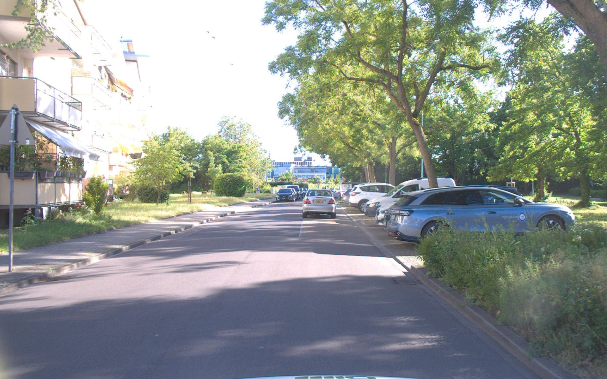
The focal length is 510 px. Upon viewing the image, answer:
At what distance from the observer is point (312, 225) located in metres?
22.1

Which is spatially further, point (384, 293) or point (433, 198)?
point (433, 198)

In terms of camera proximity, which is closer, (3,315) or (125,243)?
(3,315)

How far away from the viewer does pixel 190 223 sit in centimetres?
2393

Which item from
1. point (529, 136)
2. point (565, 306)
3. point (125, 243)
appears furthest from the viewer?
point (529, 136)

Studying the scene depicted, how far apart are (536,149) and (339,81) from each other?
17618 mm

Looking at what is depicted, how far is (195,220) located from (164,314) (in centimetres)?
1978

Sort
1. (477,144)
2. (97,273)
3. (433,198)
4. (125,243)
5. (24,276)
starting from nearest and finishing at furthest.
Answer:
(24,276) → (97,273) → (433,198) → (125,243) → (477,144)

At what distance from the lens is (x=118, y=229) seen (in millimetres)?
18533

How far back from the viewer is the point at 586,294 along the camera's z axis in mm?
5239

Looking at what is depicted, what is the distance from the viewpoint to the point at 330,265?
10.9 metres

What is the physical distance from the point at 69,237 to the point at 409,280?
10.4 metres

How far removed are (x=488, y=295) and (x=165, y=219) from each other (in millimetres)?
20205

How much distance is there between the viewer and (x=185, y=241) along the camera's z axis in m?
16.3

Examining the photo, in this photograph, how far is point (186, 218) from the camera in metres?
27.5

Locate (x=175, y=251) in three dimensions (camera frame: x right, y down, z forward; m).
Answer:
(-3.53, 1.64, 13.53)

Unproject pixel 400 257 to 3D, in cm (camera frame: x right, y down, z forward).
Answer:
(219, 162, 1214)

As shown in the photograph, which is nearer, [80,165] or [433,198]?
[433,198]

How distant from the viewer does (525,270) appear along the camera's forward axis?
6358 millimetres

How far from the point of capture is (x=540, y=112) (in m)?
9.56

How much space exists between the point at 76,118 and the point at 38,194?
15.6 ft

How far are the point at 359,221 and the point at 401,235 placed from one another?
11.5 metres

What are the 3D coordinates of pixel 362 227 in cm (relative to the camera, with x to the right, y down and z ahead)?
(221, 162, 2094)
